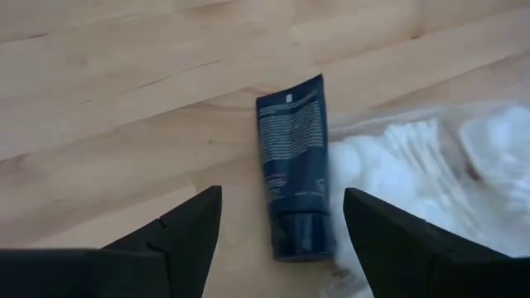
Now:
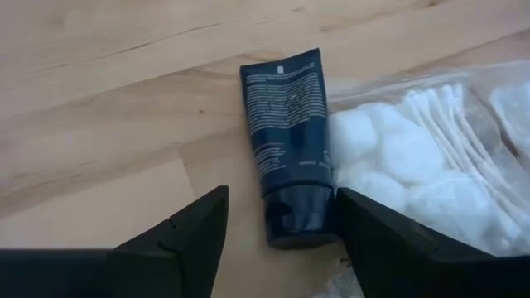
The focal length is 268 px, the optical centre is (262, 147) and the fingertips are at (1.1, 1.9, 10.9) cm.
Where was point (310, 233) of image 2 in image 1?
[310, 254]
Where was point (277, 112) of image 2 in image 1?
[283, 143]
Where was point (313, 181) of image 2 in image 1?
[313, 209]
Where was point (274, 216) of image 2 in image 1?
[280, 238]
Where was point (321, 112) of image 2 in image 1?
[320, 141]
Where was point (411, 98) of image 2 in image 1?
[391, 131]
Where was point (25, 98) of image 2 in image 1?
[55, 131]
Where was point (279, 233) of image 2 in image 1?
[283, 253]
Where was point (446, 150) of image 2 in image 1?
[421, 179]
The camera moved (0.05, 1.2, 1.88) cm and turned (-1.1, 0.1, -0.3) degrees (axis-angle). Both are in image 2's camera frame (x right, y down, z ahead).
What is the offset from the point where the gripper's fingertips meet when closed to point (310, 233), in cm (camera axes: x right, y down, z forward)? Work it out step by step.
In image 1: (310, 254)
Lens distortion: small, but the point shifts too little to triangulate reliably
Estimated depth ≈ 9.1 cm
Right of the camera = (x - centre x) * depth / focal length = (310 - 262) * 9.1 / 268 = 1.6 cm
Down from the camera = (y - centre y) * depth / focal length = (233 - 147) * 9.1 / 268 = 2.9 cm
From the fingertips = (right, down, depth) - fingertips = (1.6, 2.9, 9.1) - (1.1, 1.9, 10.9) = (0.5, 1.0, -1.8) cm
Between the fingers? yes
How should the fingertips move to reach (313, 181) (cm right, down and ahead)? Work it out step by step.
In image 1: (313, 209)
Lens distortion: small
Without the rotation = (313, 209) rotated by (1.1, -0.1, 0.3) degrees = (312, 204)
Parallax in y = 204 - 181 = 23 px
Pixels from centre = 204 - 147 = 57 px
Depth = (focal length * move down - pixels from centre * move ahead) / parallax = (268 * 1.2 - 57 * 1.88) / 23 = (321.6 - 107.16) / 23 = 214.44 / 23 = 9.3 cm
Right of the camera = (x - centre x) * depth / focal length = (313 - 262) * 9.3 / 268 = 1.8 cm
Down from the camera = (y - centre y) * depth / focal length = (181 - 147) * 9.3 / 268 = 1.2 cm
From the fingertips = (right, down, depth) - fingertips = (1.8, 1.2, 9.3) - (1.1, 1.9, 10.9) = (0.7, -0.7, -1.6) cm
Between the fingers? maybe
